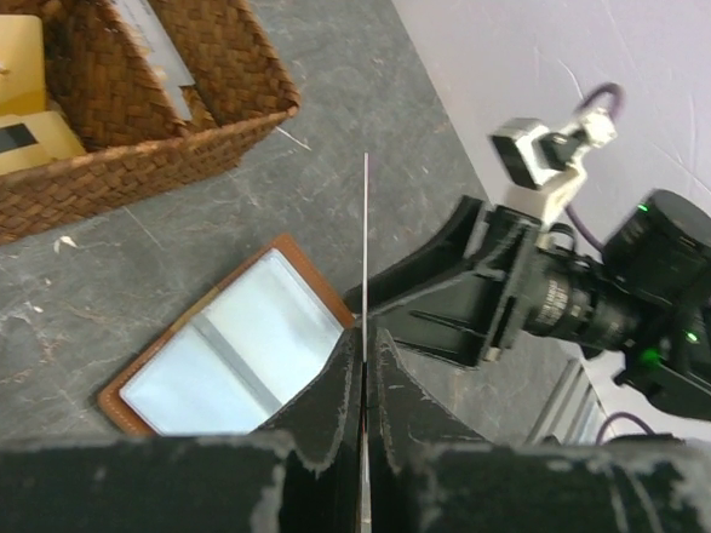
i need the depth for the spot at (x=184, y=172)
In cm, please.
32.0 cm.
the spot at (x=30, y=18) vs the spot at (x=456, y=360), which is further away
The spot at (x=456, y=360).
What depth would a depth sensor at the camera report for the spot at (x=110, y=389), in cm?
26.8 cm.
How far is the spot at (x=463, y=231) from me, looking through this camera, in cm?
36.2 cm.
